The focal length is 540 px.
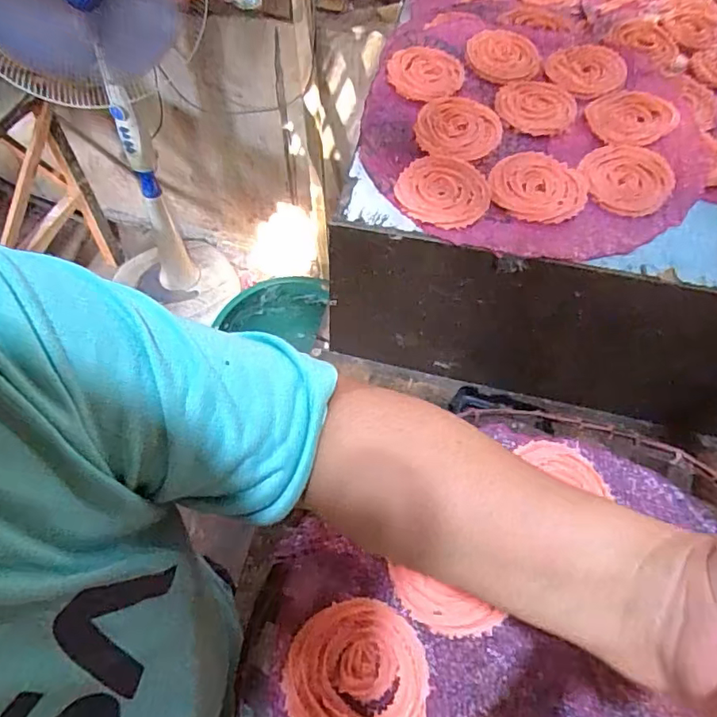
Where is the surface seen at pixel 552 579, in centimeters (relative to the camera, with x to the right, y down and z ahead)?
(7.6, 8.6, 22.4)

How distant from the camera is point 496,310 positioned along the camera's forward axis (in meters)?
0.542

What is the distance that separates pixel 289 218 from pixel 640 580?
1.459 metres

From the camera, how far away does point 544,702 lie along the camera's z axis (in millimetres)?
341

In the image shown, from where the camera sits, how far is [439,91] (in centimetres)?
55.3

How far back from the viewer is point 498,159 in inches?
20.36

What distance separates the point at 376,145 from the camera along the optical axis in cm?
52.7

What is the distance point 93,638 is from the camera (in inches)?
9.09

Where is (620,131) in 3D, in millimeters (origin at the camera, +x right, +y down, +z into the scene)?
(260, -228, 533)

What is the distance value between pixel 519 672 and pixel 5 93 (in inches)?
51.46

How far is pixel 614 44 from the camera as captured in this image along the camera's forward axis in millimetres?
595

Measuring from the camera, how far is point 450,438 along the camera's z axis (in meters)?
0.267

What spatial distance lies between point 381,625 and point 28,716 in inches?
7.64

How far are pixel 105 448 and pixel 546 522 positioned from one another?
18.3 cm

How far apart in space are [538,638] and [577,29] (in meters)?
0.639

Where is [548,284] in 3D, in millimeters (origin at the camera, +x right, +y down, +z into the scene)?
(170, -69, 490)

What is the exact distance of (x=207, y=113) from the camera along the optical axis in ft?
4.164

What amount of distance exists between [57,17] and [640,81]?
1.207m

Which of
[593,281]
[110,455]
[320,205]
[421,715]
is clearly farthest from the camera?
[320,205]

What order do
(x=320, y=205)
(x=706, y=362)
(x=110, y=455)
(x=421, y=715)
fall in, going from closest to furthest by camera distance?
1. (x=110, y=455)
2. (x=421, y=715)
3. (x=706, y=362)
4. (x=320, y=205)

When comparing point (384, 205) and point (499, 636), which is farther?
point (384, 205)

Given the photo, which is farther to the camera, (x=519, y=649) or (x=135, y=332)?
(x=519, y=649)

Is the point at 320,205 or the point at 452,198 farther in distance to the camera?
the point at 320,205
